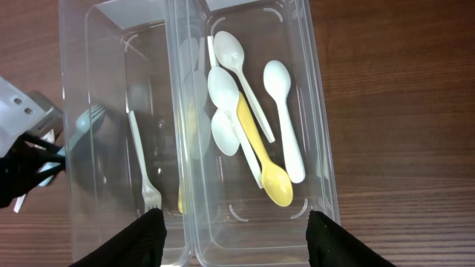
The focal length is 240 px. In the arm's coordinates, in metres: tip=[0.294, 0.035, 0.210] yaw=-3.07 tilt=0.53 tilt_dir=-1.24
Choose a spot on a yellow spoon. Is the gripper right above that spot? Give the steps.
Yellow spoon: pixel (276, 180)
Where the gripper would land: (260, 174)
Gap right in the image: about 0.019 m
Gap up in the image: about -0.006 m
Image right, in the arm's axes = (cos(yaw), sin(yaw)) = (cos(-3.07), sin(-3.07)) = (-0.997, -0.072)
Image up, in the arm's axes = (-sin(yaw), cos(yaw)) = (0.072, -0.997)
Move = gap right * image right + gap up * image up = 0.019 * (-0.997, -0.072) + (-0.006) * (0.072, -0.997) = (-0.019, 0.005) m
Target = tip + move = (0.294, 0.035) + (-0.019, 0.005) = (0.275, 0.040) m
Length of the move = sqrt((-0.019)^2 + 0.005^2) = 0.01965 m
Lined up (within 0.02 m)? 0.01965 < 0.02, so yes
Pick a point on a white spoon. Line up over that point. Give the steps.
White spoon: pixel (277, 81)
Where the gripper would land: (260, 174)
Gap right in the image: about 0.021 m
Gap up in the image: about 0.117 m
Image right, in the arm's axes = (cos(yaw), sin(yaw)) = (cos(-3.07), sin(-3.07)) = (-0.997, -0.072)
Image up, in the arm's axes = (-sin(yaw), cos(yaw)) = (0.072, -0.997)
Move = gap right * image right + gap up * image up = 0.021 * (-0.997, -0.072) + 0.117 * (0.072, -0.997) = (-0.013, -0.118) m
Target = tip + move = (0.294, 0.035) + (-0.013, -0.118) = (0.281, -0.083) m
Length of the move = sqrt((-0.013)^2 + (-0.118)^2) = 0.119 m
Already lined up (within 0.02 m)? 0.119 >= 0.02, so no
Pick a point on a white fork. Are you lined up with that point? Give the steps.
White fork: pixel (151, 193)
Where the gripper would land: (260, 174)
Gap right in the image: about -0.153 m
Gap up in the image: about -0.031 m
Image right, in the arm's axes = (cos(yaw), sin(yaw)) = (cos(-3.07), sin(-3.07)) = (-0.997, -0.072)
Image up, in the arm's axes = (-sin(yaw), cos(yaw)) = (0.072, -0.997)
Move = gap right * image right + gap up * image up = -0.153 * (-0.997, -0.072) + (-0.031) * (0.072, -0.997) = (0.150, 0.042) m
Target = tip + move = (0.294, 0.035) + (0.150, 0.042) = (0.444, 0.077) m
Length of the move = sqrt(0.150^2 + 0.042^2) = 0.156 m
Lined up (within 0.02 m)? 0.156 >= 0.02, so no
